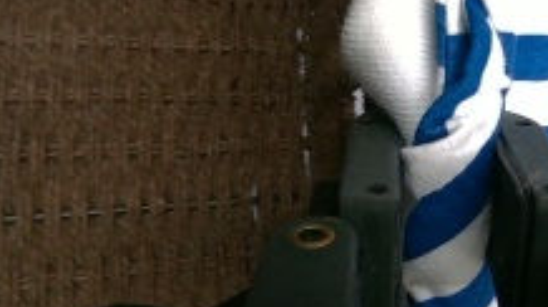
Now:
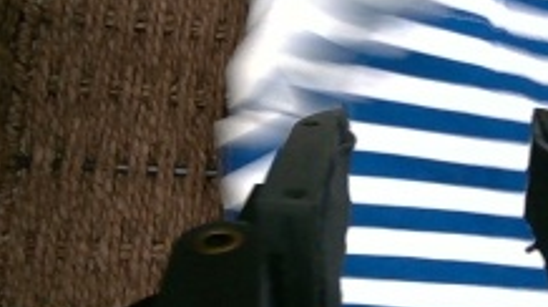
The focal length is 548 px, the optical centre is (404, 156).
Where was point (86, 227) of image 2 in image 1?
out of view
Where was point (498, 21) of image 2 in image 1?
moved
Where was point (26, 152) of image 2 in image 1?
out of view
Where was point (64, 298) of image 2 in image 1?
out of view
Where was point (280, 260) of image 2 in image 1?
on the gripper
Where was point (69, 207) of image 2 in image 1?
out of view
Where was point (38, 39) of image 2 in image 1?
out of view
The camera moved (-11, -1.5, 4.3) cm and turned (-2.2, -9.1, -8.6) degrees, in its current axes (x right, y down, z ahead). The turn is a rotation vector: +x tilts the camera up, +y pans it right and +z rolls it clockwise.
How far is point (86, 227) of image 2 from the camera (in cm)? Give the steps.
Same point in image 1: out of view, so can't triangulate
Depth ≈ 18.8 cm
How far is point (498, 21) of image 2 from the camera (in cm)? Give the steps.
Same point in image 1: it moved, so can't triangulate
Depth ≈ 21.2 cm
